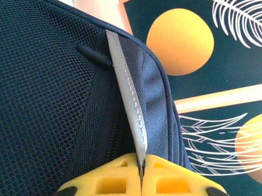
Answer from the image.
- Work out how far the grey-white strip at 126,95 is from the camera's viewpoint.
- 9.8 cm
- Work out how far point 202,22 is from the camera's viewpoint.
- 50.2 cm
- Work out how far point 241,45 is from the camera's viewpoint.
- 48.5 cm
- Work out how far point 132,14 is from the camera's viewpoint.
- 55.9 cm
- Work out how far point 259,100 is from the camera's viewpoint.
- 50.9 cm
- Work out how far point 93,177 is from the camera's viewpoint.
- 7.1 cm
